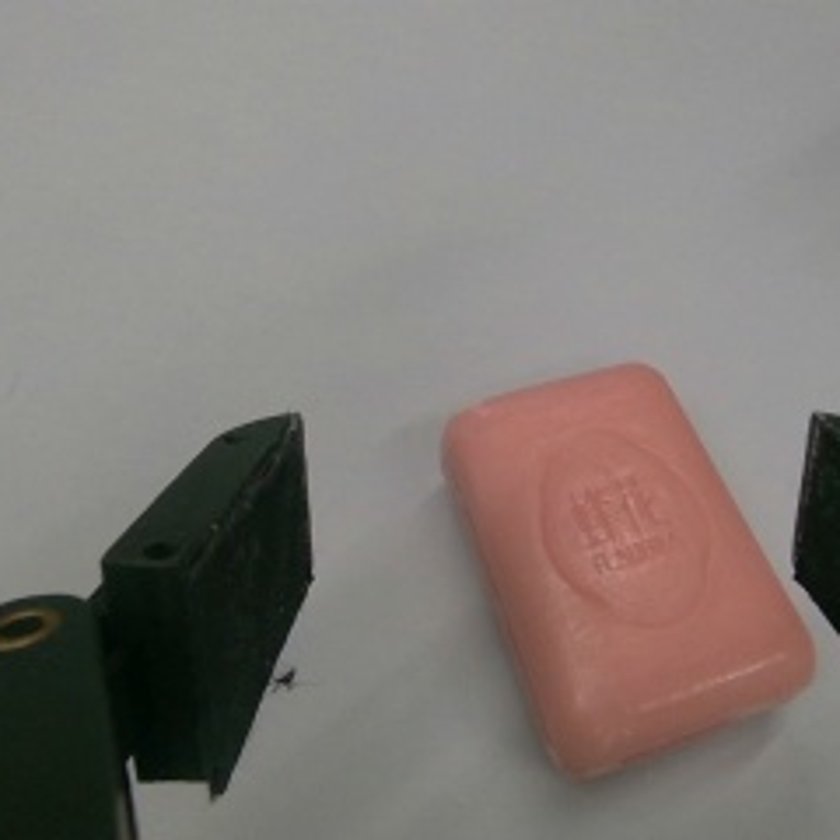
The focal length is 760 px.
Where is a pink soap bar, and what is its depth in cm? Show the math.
Position in the image: (656, 631)
Endpoints: (555, 381), (694, 733)
Size in pixels = sqrt((694 - 555)^2 + (733 - 381)^2) = 378 px
Physical size ≈ 7.5 cm
Distance from the camera = focal length * physical size / size in pixels = 760 * 7.5 / 378 = 15.1 cm
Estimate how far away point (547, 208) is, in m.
0.23
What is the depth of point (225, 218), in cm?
23.0
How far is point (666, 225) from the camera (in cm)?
23.3
